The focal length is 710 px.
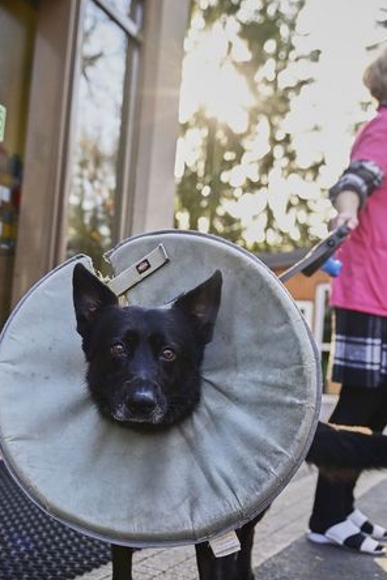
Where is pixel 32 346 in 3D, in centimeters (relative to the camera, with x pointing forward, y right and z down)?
(172, -40, 14)

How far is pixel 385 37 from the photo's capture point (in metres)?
23.4

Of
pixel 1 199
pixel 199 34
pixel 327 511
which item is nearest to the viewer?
pixel 327 511

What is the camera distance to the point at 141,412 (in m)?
1.63

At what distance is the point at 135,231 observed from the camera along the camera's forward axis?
5.77 m

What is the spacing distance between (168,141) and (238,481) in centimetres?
482

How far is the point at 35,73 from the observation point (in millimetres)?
4780

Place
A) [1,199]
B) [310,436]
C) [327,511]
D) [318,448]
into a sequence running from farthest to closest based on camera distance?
[1,199], [327,511], [318,448], [310,436]

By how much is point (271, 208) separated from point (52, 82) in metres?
15.8

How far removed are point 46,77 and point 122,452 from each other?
12.2 ft

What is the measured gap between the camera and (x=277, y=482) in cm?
149

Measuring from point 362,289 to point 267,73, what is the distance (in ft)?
58.5

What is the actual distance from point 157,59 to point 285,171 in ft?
48.1

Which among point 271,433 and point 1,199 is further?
point 1,199

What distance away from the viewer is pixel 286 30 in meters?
19.7

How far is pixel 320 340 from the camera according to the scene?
16.2m

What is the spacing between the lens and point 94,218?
5341 millimetres

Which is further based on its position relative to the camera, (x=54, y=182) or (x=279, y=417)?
(x=54, y=182)

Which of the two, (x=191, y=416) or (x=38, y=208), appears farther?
(x=38, y=208)

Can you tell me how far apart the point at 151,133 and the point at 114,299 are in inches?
164

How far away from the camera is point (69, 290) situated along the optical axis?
181 cm

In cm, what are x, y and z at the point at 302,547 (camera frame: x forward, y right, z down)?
(305, 46, 109)

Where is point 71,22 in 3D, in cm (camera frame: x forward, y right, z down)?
(473, -83, -182)
